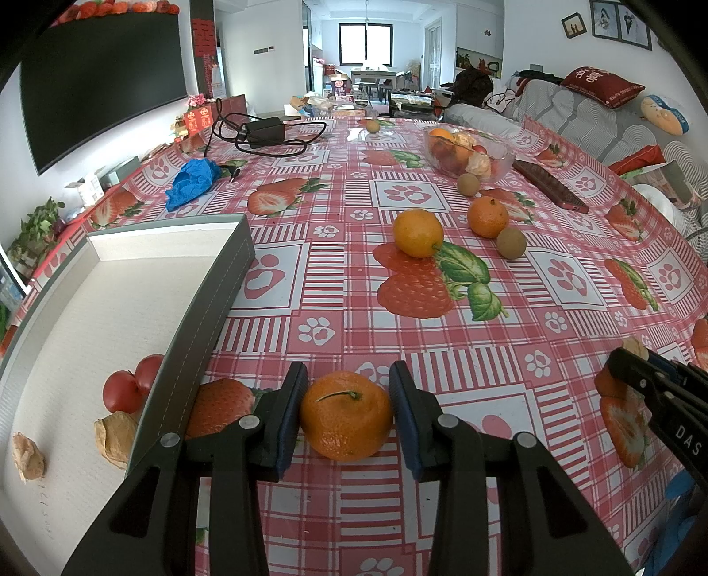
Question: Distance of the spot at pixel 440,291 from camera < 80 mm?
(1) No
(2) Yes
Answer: (1) No

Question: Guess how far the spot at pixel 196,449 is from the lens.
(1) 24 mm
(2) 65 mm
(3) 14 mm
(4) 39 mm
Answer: (2) 65 mm

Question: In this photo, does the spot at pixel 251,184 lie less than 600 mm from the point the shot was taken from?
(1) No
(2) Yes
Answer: (2) Yes

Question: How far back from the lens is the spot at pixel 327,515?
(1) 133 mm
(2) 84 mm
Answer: (2) 84 mm

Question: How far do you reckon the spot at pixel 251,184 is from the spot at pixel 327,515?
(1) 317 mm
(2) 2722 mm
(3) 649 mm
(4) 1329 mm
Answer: (1) 317 mm

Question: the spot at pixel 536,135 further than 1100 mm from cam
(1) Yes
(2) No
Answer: (2) No

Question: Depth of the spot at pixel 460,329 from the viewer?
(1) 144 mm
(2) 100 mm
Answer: (1) 144 mm

